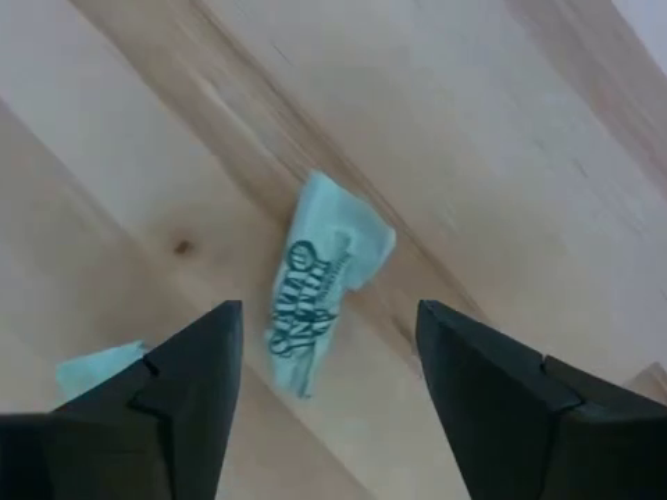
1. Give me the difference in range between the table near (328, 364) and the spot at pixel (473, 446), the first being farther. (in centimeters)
Just about 4.2 centimeters.
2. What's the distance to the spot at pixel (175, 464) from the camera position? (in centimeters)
About 6.2 centimeters.
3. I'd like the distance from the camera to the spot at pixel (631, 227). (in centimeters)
I'd say 12.3 centimeters.
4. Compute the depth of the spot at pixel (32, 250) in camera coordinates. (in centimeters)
Looks like 11.9 centimeters.
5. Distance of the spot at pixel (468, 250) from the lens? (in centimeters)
Depth: 12.2 centimeters.
